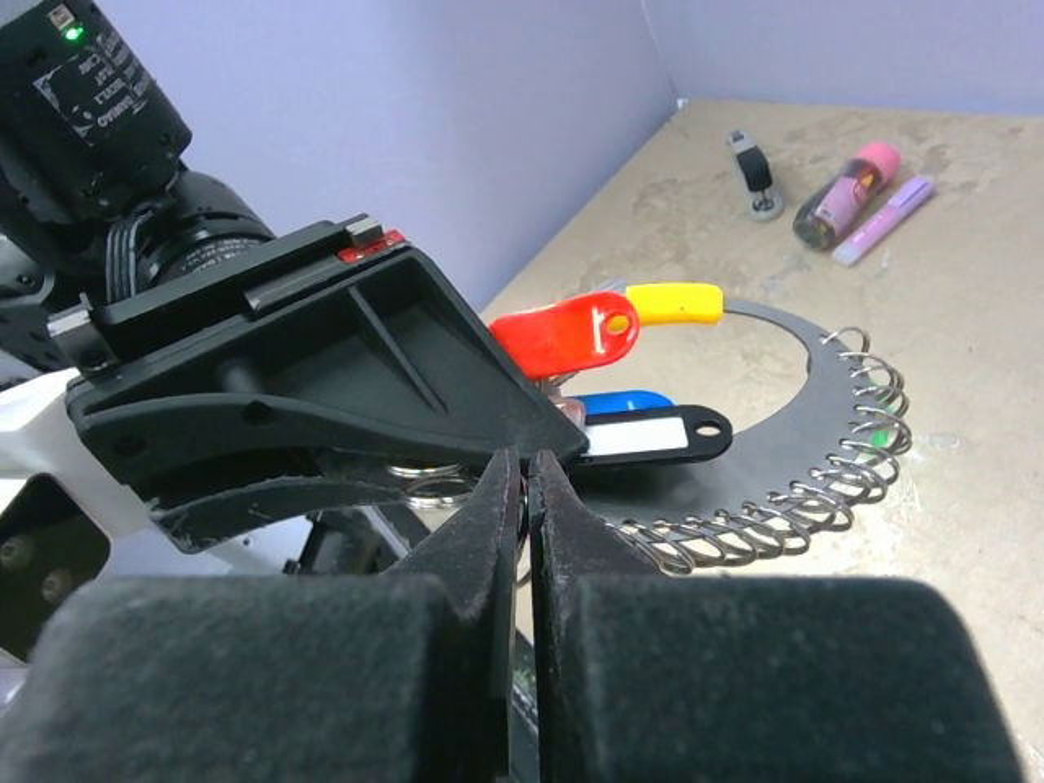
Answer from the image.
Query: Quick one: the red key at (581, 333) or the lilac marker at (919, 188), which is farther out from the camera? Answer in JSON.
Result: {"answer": "lilac marker"}
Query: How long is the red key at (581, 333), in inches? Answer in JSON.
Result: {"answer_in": 1.4}
